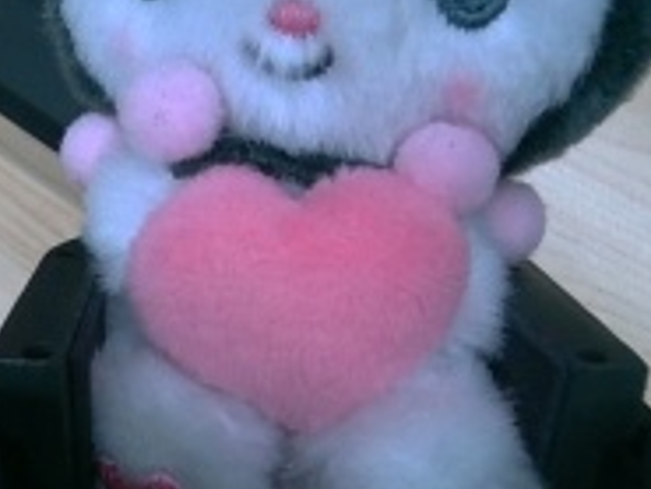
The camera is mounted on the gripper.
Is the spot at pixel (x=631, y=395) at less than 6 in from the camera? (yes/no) yes
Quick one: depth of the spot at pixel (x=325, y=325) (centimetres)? That's 7.6 cm.
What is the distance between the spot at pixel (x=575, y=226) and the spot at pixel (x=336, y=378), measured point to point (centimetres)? Somewhere around 24.7 cm.
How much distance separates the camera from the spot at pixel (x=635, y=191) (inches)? It's roughly 12.1 in from the lens.
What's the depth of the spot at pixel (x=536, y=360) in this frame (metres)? About 0.086 m.
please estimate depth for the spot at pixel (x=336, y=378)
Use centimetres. Its depth is about 7.7 cm.
